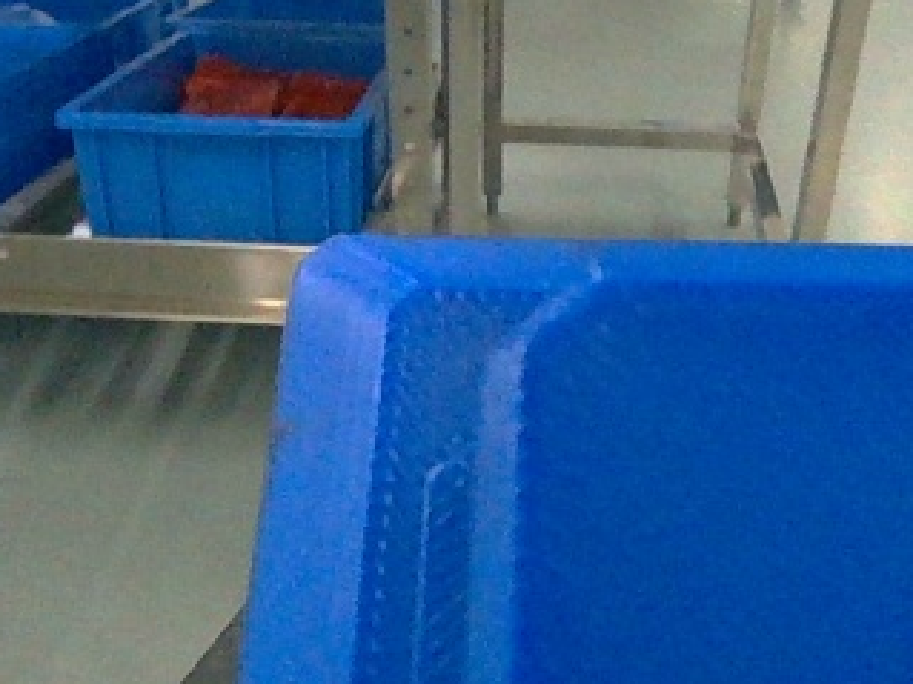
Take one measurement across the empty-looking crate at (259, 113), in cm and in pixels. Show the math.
True span ≈ 36.8 cm
Endpoints: (64, 113), (384, 113)
Span in the image = 384 - 64 = 320 px
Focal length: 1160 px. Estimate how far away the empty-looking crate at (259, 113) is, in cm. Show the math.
Distance from the camera = focal length · true span / span in the image = 1160 · 36.8 / 320 = 133.4 cm
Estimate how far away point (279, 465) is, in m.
0.068
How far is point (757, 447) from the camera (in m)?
0.064
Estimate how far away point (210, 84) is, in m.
1.710
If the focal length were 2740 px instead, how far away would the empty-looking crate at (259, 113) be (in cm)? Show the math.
Distance from the camera = focal length · true span / span in the image = 2740 · 36.8 / 320 = 315.1 cm
